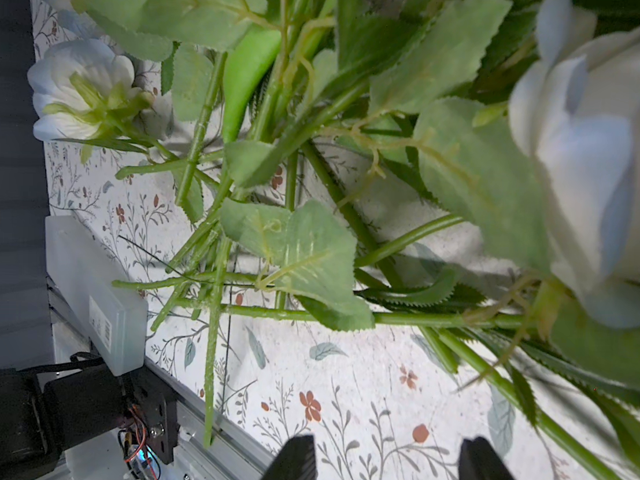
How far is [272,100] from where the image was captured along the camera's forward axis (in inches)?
6.33

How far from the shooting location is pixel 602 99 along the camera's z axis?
0.067 meters

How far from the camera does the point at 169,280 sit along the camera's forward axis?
29.2cm

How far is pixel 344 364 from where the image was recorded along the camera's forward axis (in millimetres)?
219

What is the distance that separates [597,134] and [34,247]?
75.1 cm

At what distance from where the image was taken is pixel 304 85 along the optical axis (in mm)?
158

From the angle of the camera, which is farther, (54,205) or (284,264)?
(54,205)

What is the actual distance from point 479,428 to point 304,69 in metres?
0.157

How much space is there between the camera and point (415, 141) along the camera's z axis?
12.0 centimetres

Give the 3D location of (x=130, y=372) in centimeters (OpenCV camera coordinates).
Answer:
(-18.2, 12.2, 43.0)

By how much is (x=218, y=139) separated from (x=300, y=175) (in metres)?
0.085

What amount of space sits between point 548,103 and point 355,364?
168 millimetres

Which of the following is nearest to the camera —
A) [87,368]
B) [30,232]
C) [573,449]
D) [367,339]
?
[573,449]

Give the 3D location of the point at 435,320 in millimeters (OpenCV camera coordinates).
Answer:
(45, 29, 145)

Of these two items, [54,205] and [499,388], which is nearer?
[499,388]

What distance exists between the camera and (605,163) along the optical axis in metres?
0.063

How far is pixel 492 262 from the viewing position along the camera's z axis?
0.149 metres

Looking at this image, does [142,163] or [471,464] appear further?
[142,163]

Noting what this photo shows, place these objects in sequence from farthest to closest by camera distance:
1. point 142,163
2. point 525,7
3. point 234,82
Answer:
point 142,163
point 234,82
point 525,7

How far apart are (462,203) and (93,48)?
12.76 inches

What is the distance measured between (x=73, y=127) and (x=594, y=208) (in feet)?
1.180

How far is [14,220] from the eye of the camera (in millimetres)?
637

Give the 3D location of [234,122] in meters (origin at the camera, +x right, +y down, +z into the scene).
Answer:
(-0.040, -0.054, 0.202)
